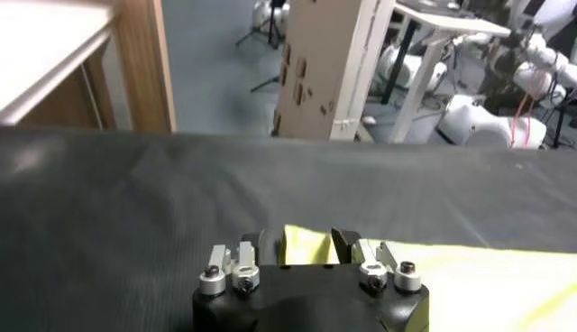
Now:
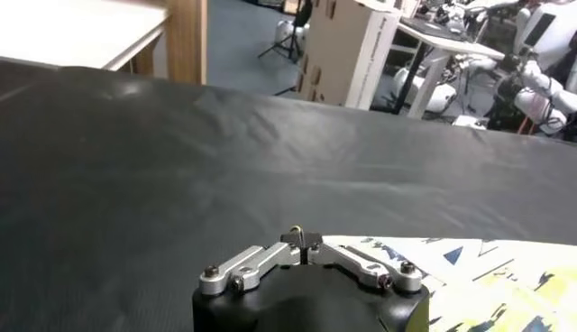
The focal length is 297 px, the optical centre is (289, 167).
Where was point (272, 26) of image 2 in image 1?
[249, 9]
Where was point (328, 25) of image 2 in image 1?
[311, 10]
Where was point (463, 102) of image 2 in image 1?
[454, 78]
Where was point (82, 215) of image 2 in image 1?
out of view
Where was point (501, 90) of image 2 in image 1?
[499, 66]
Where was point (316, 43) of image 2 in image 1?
[299, 32]
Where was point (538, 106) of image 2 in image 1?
[538, 81]
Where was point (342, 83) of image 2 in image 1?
[332, 77]
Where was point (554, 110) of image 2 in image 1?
[556, 86]
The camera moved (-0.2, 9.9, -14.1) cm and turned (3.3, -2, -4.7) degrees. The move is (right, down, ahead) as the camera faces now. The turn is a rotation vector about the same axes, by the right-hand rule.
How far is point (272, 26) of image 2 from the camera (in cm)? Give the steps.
Same point in image 1: (249, 9)
Lens distortion: small
With the camera's turn undone = (249, 9) rotated by (-3.3, 2, 4.7) degrees = (272, 29)
Disparity in y = 29 - 26 = 3 px, too small to triangulate
Depth ≈ 440.0 cm
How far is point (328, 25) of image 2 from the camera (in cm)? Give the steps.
Same point in image 1: (311, 10)
Lens distortion: small
With the camera's turn undone = (311, 10) rotated by (-3.3, 2, 4.7) degrees = (333, 33)
Disparity in y = 33 - 25 = 8 px, too small to triangulate
Depth ≈ 133.3 cm
